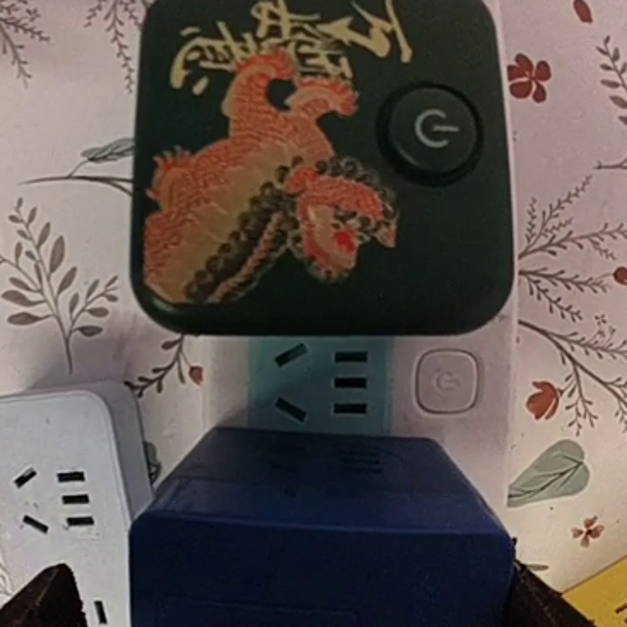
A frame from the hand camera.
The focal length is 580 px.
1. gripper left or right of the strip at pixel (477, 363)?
Left.
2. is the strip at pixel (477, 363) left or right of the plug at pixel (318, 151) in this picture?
Right.
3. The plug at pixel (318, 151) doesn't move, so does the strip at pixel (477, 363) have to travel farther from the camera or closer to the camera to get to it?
Closer.
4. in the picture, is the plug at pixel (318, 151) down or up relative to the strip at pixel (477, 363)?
Up.
